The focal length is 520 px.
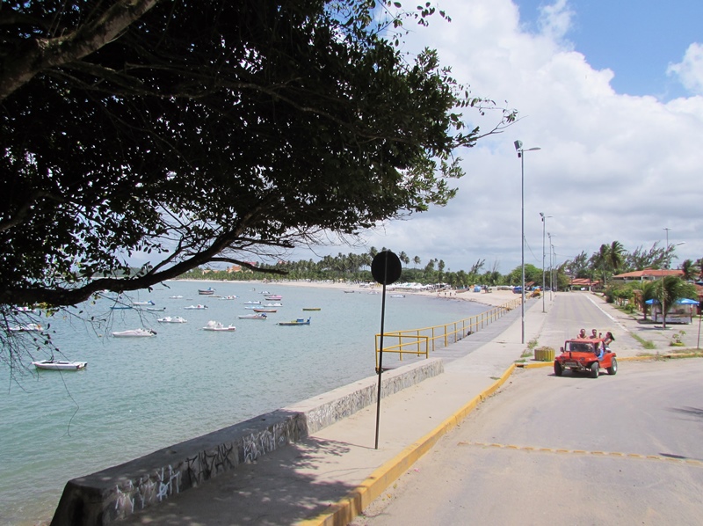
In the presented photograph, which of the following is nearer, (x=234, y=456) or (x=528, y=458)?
(x=234, y=456)

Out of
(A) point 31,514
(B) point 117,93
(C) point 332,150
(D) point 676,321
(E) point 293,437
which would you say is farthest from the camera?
(D) point 676,321

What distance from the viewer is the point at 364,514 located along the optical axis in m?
5.52

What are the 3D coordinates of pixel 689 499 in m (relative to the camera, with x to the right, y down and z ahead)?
(3.94, 2.75, 6.11)

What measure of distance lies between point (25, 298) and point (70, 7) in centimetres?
293

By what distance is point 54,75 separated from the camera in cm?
445

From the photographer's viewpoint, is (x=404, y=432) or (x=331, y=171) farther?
(x=404, y=432)

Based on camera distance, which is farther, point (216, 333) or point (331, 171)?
point (216, 333)

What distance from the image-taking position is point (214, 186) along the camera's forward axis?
639 cm

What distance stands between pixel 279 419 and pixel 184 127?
13.1 ft

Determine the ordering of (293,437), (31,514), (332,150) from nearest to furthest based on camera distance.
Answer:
(332,150), (293,437), (31,514)

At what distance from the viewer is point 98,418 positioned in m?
17.3

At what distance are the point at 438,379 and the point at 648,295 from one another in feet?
133

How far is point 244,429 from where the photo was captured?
662cm

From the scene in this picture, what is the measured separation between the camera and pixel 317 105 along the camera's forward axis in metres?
5.47

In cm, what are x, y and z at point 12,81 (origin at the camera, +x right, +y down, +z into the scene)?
(-224, -120, 346)

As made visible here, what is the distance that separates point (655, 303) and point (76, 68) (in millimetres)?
48006

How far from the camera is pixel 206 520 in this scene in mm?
4711

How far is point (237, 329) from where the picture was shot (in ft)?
168

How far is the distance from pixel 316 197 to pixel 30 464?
11.1m

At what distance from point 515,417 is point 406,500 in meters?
5.91

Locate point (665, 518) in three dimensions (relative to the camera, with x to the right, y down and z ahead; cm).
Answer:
(330, 268, 551)

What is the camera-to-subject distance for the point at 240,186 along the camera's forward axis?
21.2 feet
